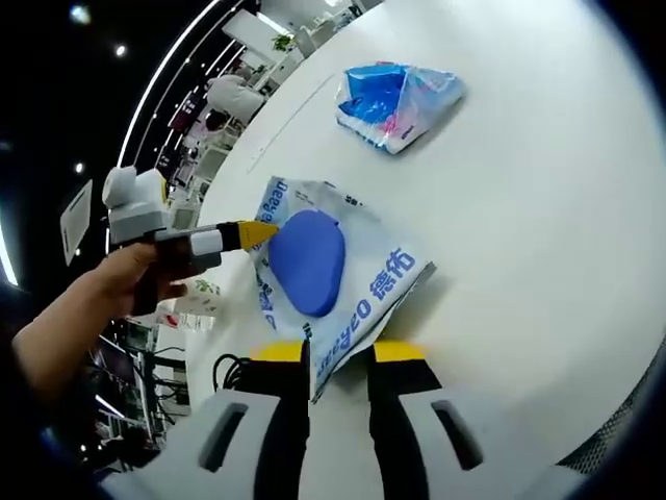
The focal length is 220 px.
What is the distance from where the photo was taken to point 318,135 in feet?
0.882

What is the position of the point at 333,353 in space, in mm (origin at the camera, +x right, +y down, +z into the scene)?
(-2, 61, 115)

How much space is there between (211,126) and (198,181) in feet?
4.672

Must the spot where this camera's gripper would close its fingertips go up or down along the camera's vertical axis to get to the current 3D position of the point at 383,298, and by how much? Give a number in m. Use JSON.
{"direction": "up", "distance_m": 0.029}

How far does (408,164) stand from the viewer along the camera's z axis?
14.8 cm

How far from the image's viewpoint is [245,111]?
2.077m

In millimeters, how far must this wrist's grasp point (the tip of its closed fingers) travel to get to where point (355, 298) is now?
25

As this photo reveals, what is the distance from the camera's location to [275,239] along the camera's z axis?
0.223 meters

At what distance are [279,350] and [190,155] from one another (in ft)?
12.720

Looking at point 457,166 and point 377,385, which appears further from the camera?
point 457,166

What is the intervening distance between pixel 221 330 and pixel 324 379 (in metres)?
0.252

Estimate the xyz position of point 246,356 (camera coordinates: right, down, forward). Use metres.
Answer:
(-0.104, 0.126, 0.213)

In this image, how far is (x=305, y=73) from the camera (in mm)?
553

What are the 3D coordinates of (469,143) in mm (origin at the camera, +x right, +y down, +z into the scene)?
(88, -69, 116)

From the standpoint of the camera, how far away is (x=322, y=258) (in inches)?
6.32

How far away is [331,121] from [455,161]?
7.88 inches

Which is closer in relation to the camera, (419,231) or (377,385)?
(377,385)

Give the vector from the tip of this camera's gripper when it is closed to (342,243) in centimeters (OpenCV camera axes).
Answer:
(-0.8, -5.8, 2.8)

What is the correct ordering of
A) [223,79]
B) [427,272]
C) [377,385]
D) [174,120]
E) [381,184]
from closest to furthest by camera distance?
[377,385] < [427,272] < [381,184] < [223,79] < [174,120]

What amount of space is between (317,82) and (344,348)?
20.27 inches

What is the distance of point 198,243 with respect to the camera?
6.84 inches

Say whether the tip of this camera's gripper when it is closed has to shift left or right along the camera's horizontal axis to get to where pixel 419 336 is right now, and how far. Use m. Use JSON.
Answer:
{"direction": "right", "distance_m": 0.032}

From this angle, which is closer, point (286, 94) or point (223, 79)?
point (286, 94)

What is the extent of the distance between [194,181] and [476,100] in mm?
3801

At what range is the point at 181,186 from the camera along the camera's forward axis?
2897mm

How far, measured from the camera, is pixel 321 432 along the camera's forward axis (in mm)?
116

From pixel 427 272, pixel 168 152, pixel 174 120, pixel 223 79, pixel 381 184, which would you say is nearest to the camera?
pixel 427 272
